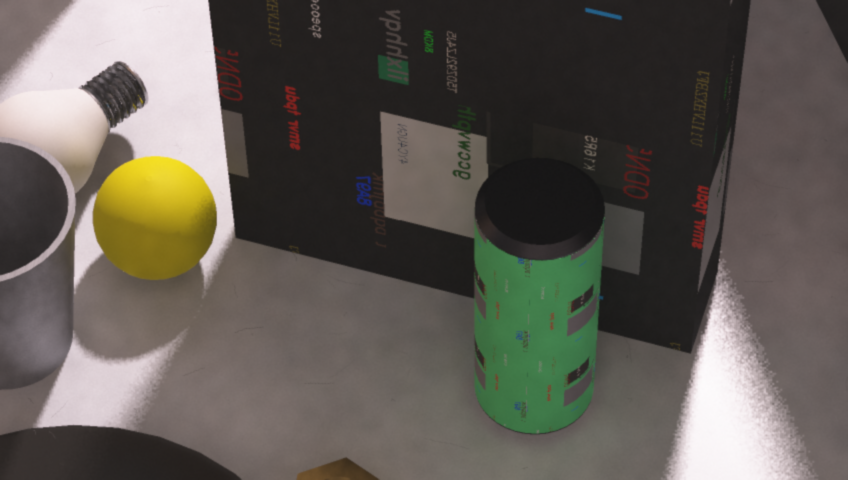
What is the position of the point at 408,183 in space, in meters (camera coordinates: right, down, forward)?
(-0.007, -0.025, 1.145)

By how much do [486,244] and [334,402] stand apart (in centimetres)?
14.2

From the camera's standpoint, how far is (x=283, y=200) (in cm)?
118.4

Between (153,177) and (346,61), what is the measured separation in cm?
12.6

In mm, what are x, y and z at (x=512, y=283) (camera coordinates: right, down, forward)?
(36, 18, 1063)

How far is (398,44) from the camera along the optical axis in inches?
42.33

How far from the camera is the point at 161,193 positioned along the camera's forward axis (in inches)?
45.92

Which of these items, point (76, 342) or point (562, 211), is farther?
point (76, 342)

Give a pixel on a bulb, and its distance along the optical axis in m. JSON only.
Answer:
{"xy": [75, 117], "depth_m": 1.207}

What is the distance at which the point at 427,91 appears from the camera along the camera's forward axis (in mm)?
1092

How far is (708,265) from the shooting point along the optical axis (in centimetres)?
115.5

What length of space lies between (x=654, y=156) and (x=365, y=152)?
5.31 inches

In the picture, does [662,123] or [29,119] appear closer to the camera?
[662,123]

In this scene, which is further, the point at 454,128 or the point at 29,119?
the point at 29,119

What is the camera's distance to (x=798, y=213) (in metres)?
1.225

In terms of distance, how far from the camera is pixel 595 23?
1.027 meters

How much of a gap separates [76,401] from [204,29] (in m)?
0.229

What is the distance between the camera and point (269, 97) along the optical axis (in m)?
1.130
